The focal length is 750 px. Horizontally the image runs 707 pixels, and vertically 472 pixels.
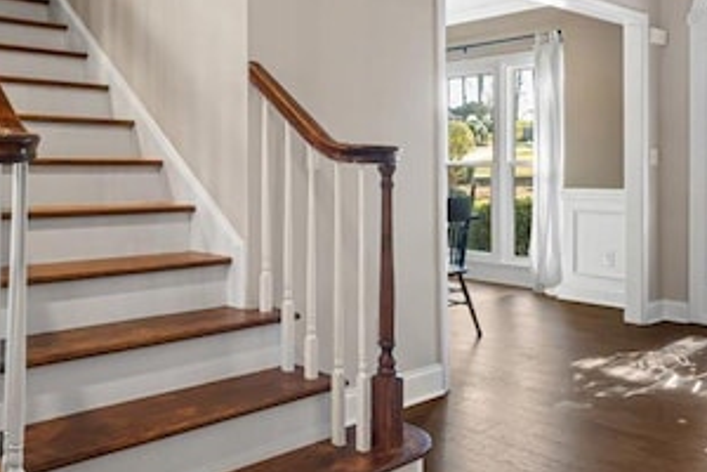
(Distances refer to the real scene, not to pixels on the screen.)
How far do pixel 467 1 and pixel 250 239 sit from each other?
470cm

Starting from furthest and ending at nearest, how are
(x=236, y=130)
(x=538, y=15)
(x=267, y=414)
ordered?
(x=538, y=15)
(x=236, y=130)
(x=267, y=414)

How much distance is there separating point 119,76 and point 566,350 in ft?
9.83

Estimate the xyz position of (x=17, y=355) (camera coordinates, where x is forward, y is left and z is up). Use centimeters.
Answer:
(166, 76, -27)

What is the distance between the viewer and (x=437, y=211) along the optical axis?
3.55m

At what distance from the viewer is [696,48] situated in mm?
5181

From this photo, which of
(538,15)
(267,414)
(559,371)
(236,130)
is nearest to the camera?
(267,414)

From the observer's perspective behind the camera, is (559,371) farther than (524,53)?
No

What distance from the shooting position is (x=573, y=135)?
21.1 feet

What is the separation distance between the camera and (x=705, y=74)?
518cm

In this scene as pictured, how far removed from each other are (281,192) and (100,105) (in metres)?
1.24

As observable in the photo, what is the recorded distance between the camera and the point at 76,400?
7.32 ft

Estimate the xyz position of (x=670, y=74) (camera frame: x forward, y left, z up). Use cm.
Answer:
(533, -220, 115)

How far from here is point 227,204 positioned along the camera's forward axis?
294 cm

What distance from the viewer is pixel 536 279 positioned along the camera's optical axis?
6.57 metres

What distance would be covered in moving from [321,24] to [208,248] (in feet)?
3.39

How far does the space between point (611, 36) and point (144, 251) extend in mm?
4617

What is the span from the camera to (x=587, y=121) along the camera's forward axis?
6336 millimetres

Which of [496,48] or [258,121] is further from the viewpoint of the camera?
[496,48]

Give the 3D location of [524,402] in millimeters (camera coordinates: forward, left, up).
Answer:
(3584, -772, -751)

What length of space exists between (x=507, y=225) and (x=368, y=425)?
15.7ft

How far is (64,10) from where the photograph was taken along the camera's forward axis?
3.95 meters

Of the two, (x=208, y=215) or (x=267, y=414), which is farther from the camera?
(x=208, y=215)
